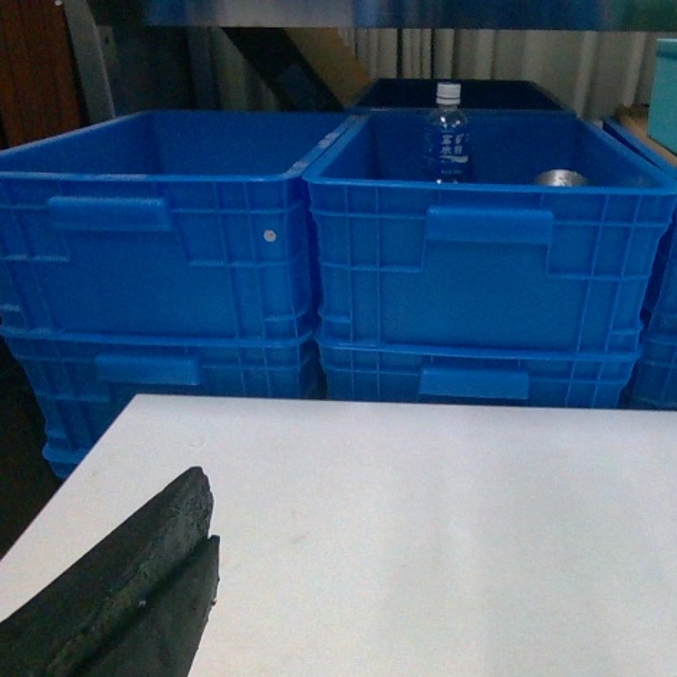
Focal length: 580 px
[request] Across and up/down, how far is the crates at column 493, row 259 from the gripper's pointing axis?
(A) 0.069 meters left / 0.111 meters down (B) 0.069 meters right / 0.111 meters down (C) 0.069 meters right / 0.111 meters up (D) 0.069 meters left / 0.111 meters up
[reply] (B)
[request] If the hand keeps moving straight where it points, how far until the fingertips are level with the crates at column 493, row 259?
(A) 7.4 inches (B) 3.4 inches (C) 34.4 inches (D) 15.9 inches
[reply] (D)
